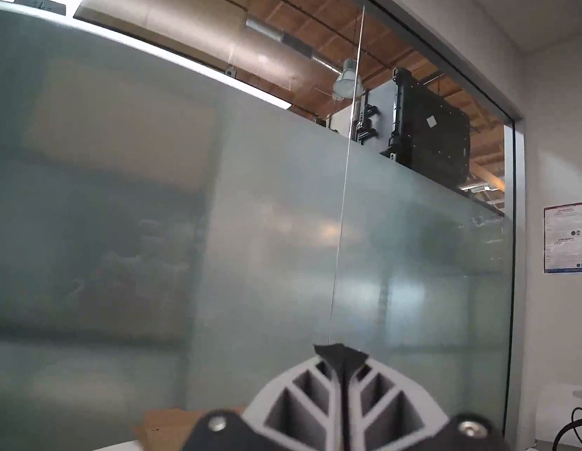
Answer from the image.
greater camera distance (point [448, 192], point [424, 379]) ... Point [448, 192].
point [438, 283] z distance from camera ... 1.43 metres.
camera depth of point [361, 184] ... 1.28 metres.
